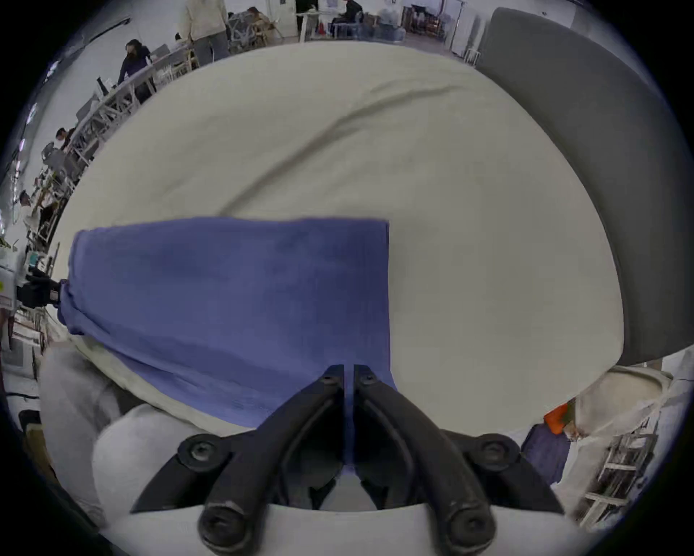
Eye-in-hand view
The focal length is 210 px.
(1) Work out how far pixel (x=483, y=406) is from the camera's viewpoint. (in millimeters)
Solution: 210 mm
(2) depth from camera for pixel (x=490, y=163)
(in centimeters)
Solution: 21.7 cm
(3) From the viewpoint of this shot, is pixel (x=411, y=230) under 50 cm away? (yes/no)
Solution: Yes
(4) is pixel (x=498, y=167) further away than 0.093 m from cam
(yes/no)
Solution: Yes
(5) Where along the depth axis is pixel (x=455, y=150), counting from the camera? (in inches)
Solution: 8.7 in
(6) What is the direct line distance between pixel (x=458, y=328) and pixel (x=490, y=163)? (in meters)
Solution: 0.236 m
